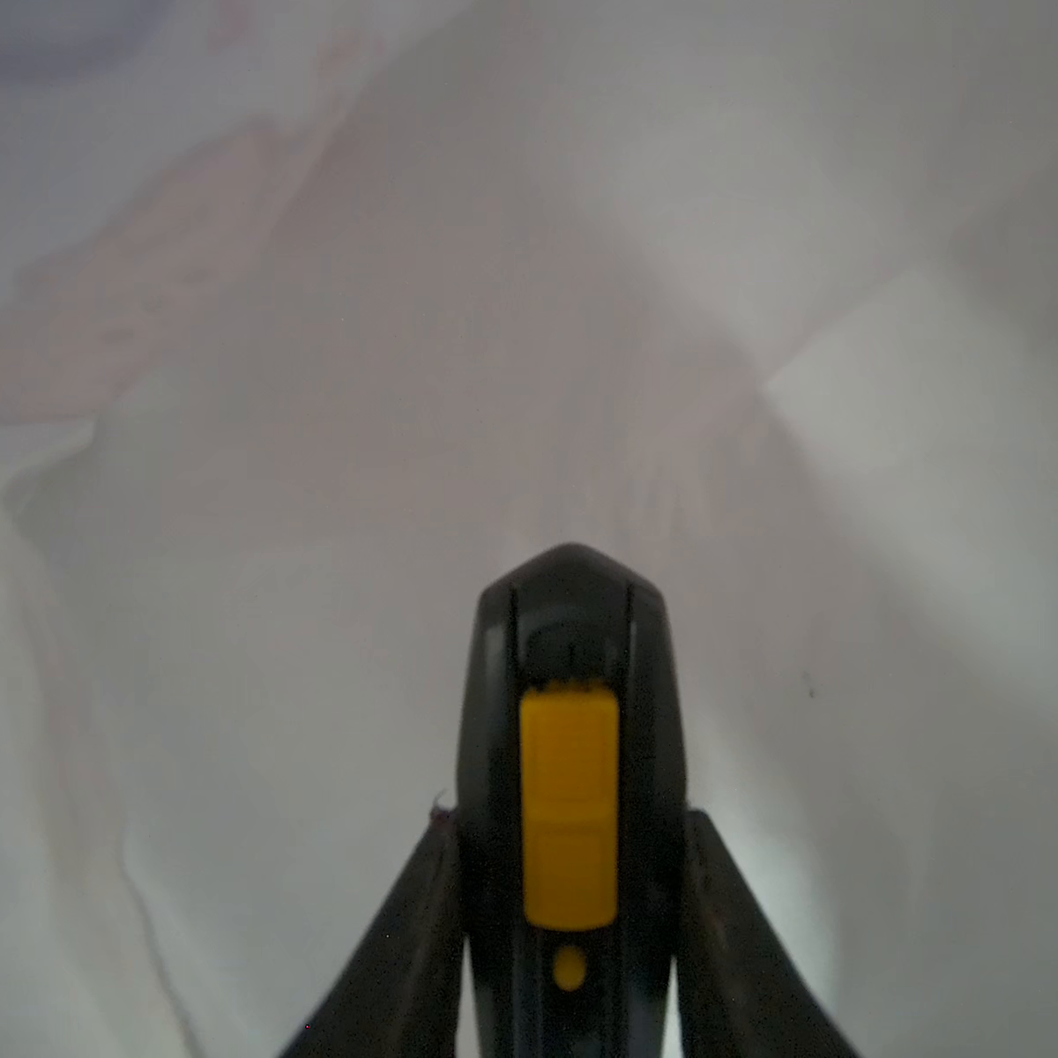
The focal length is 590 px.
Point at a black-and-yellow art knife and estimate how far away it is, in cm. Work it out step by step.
Pixel: (567, 733)
Opposite edges: (458, 802), (685, 802)
Span in pixels = 685 - 458 = 227 px
True span ~ 3.1 cm
Depth = focal length * true span / span in pixels = 590 * 3.1 / 227 = 8.1 cm
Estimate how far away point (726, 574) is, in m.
0.181
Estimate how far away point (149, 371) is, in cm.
20.9
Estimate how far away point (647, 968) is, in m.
0.079
